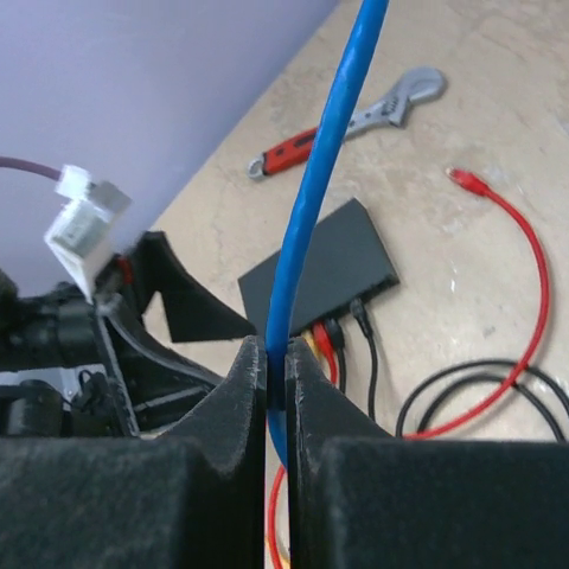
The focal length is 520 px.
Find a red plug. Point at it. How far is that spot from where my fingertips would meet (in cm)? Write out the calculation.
Where the fingertips would meet: pixel (276, 382), depth ≈ 14.8 cm
Red plug: pixel (467, 180), depth ≈ 46.0 cm
Forward = object depth - fingertip depth = 46.0 - 14.8 = 31.2 cm
Right of the fingertips ≈ 16.7 cm
Down from the fingertips ≈ -12.5 cm
Distance = √(forward² + right² + down²) = √(31.2² + 16.7² + (-12.5)²) = 37.5 cm
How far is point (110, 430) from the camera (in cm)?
63.9
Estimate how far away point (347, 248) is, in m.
0.496
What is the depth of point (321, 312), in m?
0.486
